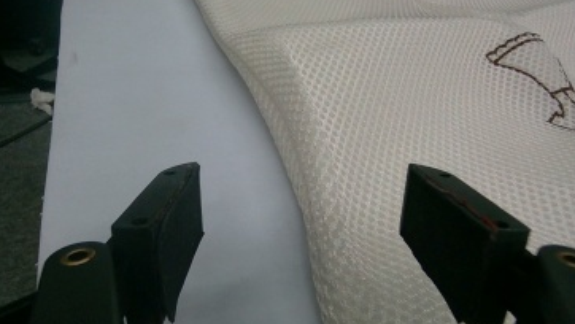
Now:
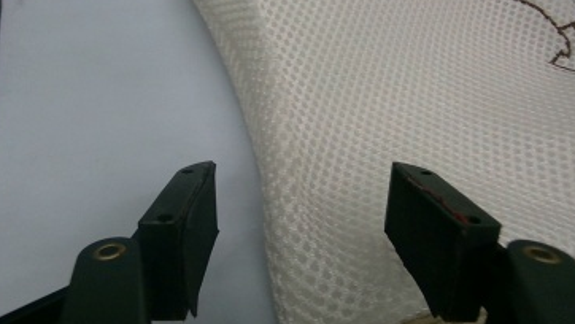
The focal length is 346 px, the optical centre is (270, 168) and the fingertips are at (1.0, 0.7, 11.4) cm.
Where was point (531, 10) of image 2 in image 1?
[525, 77]
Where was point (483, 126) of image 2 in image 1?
[498, 175]
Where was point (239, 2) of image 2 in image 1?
[278, 63]
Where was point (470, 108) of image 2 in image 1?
[484, 159]
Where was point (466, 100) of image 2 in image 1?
[479, 152]
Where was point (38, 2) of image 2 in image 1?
[91, 60]
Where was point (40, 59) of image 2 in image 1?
[91, 107]
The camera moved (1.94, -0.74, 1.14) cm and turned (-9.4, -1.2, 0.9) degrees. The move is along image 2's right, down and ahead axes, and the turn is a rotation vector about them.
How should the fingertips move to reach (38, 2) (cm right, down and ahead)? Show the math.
Same point in image 1: (91, 60)
Lens distortion: small
Without the rotation = (91, 60) rotated by (9.4, 1.2, -0.9) degrees = (86, -2)
Shift in x = 86 - 38 = 48 px
Pixels from centre = 86 - 270 = -184 px
Depth = (focal length * move right - pixels from centre * move ahead) / shift = (346 * 1.94 - (-184) * 1.14) / 48 = (671.24 - (-209.76)) / 48 = 881 / 48 = 18.4 cm
Right of the camera ~ -12.5 cm
Down from the camera ~ -9.0 cm
Offset = (right, down, depth) - fingertips = (-12.5, -9.0, 18.4) - (1.0, 0.7, 11.4) = (-13.5, -9.7, 7.0) cm
Would closing now pinch that exact spot? no
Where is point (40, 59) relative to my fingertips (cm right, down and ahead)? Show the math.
Same point in image 1: (91, 107)
Lens distortion: small
Without the rotation = (91, 107) rotated by (9.4, 1.2, -0.9) degrees = (91, 50)
Shift in x = 91 - 40 = 51 px
Pixels from centre = 91 - 270 = -179 px
Depth = (focal length * move right - pixels from centre * move ahead) / shift = (346 * 1.94 - (-179) * 1.14) / 51 = (671.24 - (-204.06)) / 51 = 875.3 / 51 = 17.2 cm
Right of the camera ~ -11.6 cm
Down from the camera ~ -5.5 cm
Offset = (right, down, depth) - fingertips = (-11.6, -5.5, 17.2) - (1.0, 0.7, 11.4) = (-12.6, -6.2, 5.8) cm
Would closing now pinch that exact spot? no
